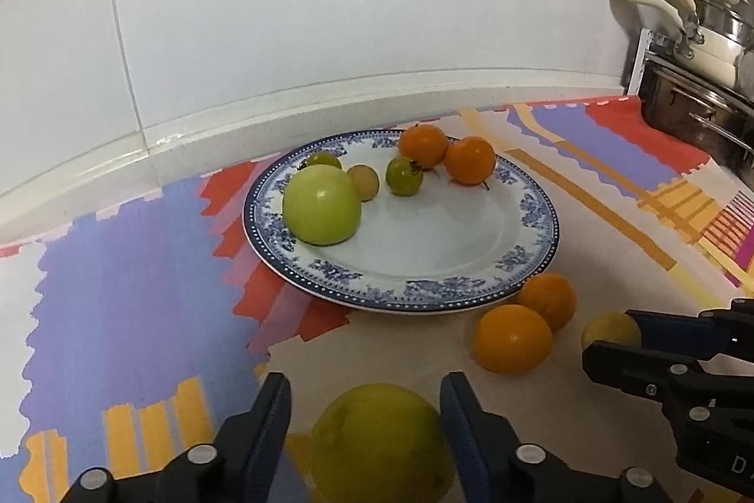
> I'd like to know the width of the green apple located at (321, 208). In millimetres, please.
The green apple located at (321, 208): about 47 millimetres.
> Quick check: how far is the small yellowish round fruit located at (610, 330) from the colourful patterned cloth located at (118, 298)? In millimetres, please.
~274 millimetres
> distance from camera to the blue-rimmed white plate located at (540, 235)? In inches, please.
Around 9.1 inches.
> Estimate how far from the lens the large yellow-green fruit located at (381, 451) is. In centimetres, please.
Maybe 10.3 centimetres.
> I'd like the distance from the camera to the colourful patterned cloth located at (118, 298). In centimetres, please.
Depth: 20.9 centimetres.
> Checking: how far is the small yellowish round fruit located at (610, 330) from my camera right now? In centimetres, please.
14.4 centimetres, roughly.
